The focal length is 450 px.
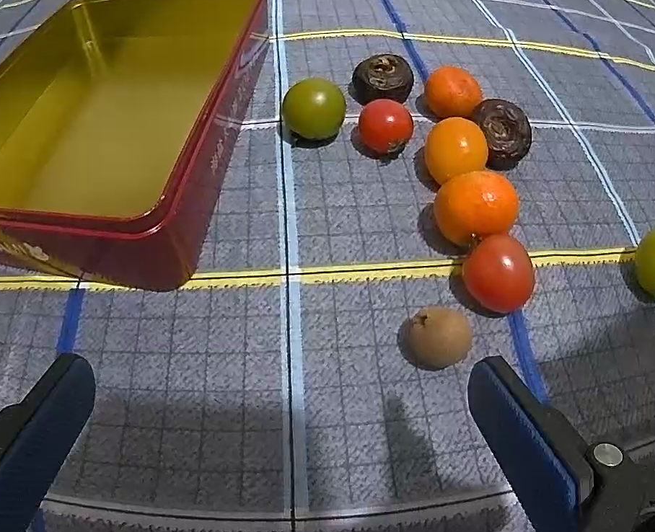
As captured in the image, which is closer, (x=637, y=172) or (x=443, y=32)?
(x=637, y=172)

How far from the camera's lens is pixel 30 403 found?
0.243 ft

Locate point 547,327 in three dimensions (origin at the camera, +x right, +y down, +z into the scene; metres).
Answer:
(0.104, 0.030, 0.189)

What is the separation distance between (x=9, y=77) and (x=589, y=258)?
38.6 cm

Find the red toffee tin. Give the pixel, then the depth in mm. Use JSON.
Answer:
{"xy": [84, 130], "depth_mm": 252}

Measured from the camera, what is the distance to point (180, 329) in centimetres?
18.5

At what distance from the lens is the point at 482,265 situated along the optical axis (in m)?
0.179

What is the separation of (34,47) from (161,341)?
0.252 metres

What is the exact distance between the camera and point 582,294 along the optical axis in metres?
0.199

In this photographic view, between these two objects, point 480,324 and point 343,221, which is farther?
point 343,221

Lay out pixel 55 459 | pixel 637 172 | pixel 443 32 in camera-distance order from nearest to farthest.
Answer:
pixel 55 459 → pixel 637 172 → pixel 443 32

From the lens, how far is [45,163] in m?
0.234

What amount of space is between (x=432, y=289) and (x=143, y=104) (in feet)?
0.721

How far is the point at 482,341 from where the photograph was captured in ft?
0.610

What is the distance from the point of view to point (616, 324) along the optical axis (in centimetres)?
19.0

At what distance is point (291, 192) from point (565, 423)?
0.179 m

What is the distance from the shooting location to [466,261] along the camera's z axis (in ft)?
0.614

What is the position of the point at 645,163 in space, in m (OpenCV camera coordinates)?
(0.236, -0.068, 0.257)

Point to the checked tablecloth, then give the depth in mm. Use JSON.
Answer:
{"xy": [206, 389], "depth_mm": 170}
